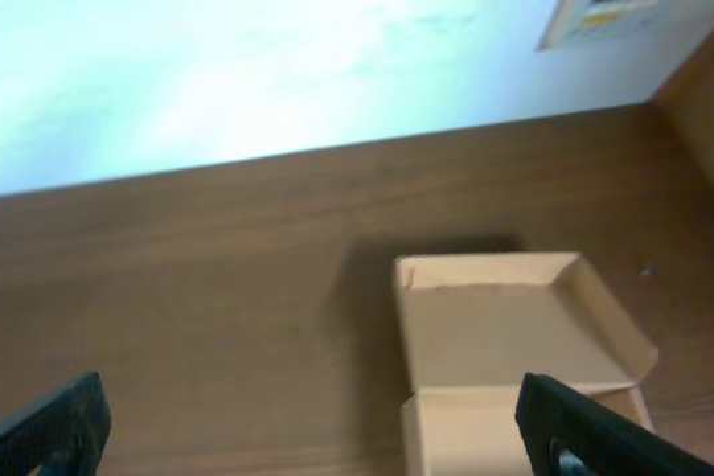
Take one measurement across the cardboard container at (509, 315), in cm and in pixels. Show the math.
Actual size ≈ 22.4 cm
Opposite edges: (408, 367), (654, 361)
Apparent size = sqrt((654 - 408)^2 + (367 - 361)^2) = 246 px
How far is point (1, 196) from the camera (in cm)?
62.9
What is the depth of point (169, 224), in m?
0.590
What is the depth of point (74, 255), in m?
0.576
